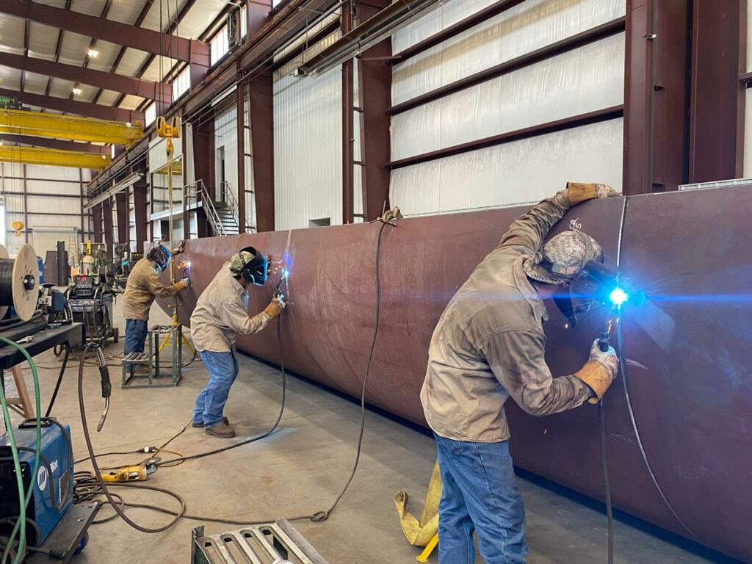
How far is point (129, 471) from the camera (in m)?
3.510
